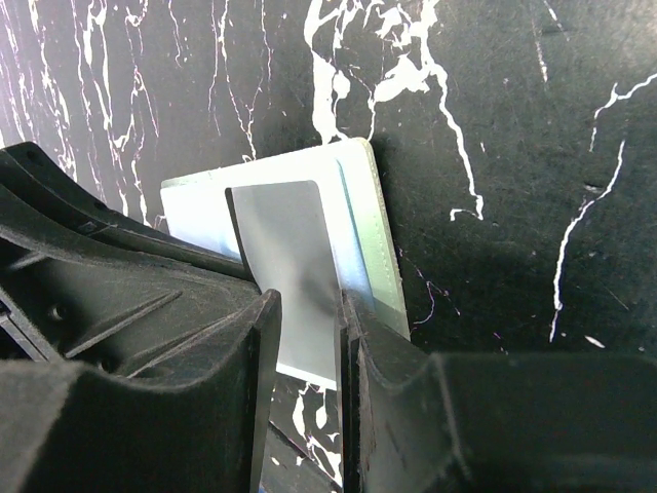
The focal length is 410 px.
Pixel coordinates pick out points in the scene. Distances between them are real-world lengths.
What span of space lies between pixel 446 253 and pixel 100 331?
0.449 feet

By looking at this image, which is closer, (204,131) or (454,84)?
(454,84)

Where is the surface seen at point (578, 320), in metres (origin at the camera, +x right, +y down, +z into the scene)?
(0.065, 0.018, 0.105)

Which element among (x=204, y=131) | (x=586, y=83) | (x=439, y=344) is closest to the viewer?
(x=586, y=83)

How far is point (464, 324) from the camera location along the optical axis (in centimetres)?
12.8

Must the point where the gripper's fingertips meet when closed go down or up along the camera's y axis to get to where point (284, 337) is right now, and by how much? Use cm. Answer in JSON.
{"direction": "down", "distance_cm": 2.3}

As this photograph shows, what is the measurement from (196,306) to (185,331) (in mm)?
13

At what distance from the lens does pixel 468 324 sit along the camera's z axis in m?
0.127

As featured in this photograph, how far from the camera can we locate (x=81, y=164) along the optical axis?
34.0 cm

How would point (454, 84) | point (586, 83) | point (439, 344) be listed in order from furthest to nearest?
1. point (439, 344)
2. point (454, 84)
3. point (586, 83)

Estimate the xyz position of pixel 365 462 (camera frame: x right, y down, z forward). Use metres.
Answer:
(0.007, 0.038, 0.071)

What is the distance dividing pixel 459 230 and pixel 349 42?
6.9 centimetres

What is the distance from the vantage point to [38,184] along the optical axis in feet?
0.529

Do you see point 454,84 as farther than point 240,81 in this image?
No

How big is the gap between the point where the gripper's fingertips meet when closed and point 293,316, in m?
0.031

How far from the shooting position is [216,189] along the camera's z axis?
19.2 centimetres

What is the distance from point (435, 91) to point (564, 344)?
78 millimetres

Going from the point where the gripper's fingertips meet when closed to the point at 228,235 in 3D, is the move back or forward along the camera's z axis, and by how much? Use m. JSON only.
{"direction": "forward", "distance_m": 0.043}

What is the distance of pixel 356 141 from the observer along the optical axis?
13.0 centimetres

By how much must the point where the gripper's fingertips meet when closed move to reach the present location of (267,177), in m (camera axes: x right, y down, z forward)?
(-0.017, -0.046, 0.013)

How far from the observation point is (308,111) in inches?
5.87

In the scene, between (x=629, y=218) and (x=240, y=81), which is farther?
(x=240, y=81)

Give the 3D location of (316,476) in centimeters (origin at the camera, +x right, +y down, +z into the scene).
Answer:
(-0.7, 12.3, 21.9)

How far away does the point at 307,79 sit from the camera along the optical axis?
0.145 meters

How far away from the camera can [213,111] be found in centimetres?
19.0

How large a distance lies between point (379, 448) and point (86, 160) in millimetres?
354
